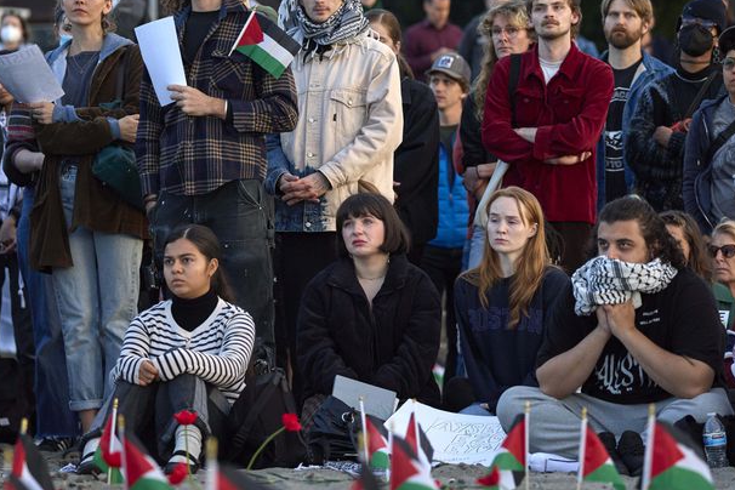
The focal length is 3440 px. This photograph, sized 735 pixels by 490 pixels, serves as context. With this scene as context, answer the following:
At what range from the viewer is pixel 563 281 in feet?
52.9

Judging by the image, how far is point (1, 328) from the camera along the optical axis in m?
20.5

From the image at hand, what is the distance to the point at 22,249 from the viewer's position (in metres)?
17.3

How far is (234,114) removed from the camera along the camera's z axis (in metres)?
15.3

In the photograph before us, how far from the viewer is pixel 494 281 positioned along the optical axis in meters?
16.4

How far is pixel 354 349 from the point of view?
637 inches

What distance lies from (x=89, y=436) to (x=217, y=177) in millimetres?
1347

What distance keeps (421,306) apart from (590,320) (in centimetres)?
155

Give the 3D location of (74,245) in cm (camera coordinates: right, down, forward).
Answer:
(-138, 0, 1624)

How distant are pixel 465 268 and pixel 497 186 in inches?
73.1

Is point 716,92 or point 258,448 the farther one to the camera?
point 716,92

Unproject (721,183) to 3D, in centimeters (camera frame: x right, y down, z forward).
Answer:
(181, -31, 1756)

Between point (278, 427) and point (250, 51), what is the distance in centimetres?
179

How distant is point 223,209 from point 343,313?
0.96 m

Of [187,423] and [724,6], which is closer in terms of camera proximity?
[187,423]

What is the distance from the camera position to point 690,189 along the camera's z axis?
1778 centimetres

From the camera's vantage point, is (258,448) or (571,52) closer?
(258,448)

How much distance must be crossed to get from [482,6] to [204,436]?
48309mm

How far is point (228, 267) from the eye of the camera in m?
15.6

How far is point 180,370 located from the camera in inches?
578

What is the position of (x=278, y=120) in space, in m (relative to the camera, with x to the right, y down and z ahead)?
(-0.40, -0.56, 15.53)
